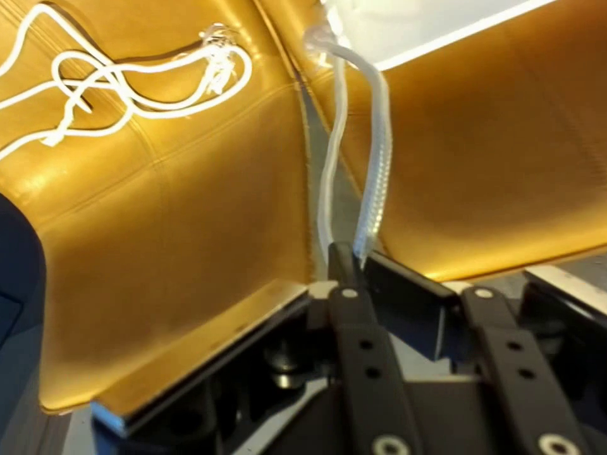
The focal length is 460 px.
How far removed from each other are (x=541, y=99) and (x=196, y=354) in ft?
1.40

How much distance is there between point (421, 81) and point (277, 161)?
0.545 feet

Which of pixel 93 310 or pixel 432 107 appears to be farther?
pixel 93 310

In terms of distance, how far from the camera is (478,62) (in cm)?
46.5

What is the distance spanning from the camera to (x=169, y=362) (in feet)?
0.31

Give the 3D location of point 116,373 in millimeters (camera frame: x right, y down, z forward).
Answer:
(-191, 150, 465)

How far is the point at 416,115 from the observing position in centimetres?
46.2

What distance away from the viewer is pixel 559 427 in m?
0.07

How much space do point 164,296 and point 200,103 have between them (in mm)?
223

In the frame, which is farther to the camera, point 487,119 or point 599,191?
point 487,119

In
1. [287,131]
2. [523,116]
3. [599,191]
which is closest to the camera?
[599,191]

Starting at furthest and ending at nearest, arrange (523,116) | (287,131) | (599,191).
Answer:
(287,131) → (523,116) → (599,191)

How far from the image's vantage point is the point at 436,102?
0.46 meters

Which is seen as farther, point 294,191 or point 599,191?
point 294,191

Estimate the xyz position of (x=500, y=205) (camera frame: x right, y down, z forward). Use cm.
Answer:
(16.0, -1.8, 38.6)

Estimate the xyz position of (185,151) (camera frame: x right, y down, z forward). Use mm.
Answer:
(-145, -93, 562)

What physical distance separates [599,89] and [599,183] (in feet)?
0.31

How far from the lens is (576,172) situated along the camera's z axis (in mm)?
376

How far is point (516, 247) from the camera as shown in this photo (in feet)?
1.20

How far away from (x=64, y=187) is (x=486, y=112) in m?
0.52

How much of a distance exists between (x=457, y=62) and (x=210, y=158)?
28.3cm

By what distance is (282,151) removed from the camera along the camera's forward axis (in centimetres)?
48.1

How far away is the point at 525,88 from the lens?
0.44 metres
